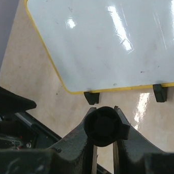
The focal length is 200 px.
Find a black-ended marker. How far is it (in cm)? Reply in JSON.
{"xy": [103, 124], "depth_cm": 9.6}
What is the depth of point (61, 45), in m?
0.382
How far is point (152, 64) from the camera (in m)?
0.297
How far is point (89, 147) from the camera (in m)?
0.085
